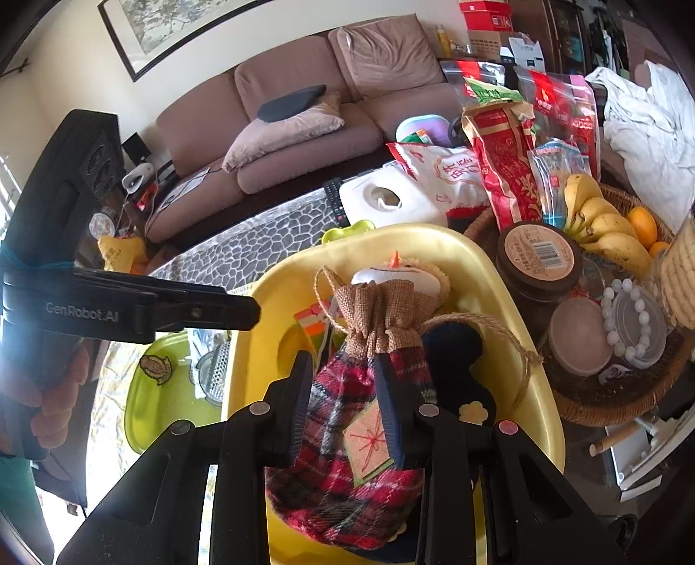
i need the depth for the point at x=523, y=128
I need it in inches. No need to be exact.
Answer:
10 in
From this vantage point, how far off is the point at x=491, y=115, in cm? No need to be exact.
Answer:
24 cm
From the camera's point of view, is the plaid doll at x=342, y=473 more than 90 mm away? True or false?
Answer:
true
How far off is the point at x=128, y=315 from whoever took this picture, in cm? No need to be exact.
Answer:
8 cm
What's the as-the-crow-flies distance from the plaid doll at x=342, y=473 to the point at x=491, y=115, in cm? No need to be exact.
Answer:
39 cm
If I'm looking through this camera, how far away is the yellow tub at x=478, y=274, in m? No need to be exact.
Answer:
0.18 m
